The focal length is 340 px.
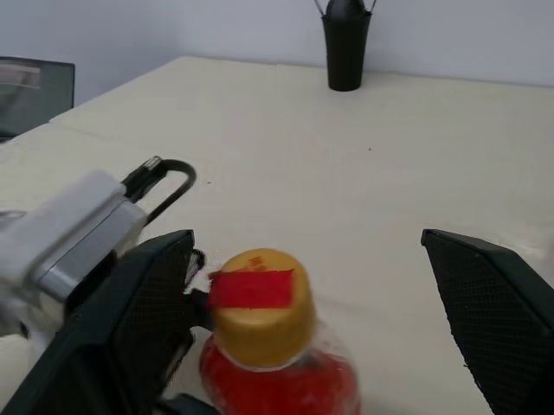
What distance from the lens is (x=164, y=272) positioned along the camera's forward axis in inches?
3.19

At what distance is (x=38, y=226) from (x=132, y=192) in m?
0.047

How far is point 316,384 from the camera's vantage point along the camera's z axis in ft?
0.386

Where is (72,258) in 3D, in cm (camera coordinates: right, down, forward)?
(-6.4, 1.7, 11.0)

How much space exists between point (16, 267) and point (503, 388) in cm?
12.8

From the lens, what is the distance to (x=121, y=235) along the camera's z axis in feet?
0.403

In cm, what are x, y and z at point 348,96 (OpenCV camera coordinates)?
(14.1, -20.0, 62.2)

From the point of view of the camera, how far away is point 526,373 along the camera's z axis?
62 millimetres

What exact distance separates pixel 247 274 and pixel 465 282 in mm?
57

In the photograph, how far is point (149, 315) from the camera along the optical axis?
0.071m

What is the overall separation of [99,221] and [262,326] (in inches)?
2.74

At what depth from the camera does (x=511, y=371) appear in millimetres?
65

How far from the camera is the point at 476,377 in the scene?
7.6 centimetres

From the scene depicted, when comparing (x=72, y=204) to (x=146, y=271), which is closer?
(x=146, y=271)

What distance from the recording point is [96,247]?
0.116 m

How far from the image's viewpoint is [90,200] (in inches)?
4.69

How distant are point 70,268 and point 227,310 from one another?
0.054 meters

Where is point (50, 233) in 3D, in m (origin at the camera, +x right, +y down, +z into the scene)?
(-0.070, 0.009, 0.108)

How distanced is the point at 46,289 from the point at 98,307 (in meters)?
0.058

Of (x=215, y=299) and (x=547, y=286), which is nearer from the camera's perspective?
(x=547, y=286)

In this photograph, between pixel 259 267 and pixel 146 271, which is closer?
pixel 146 271
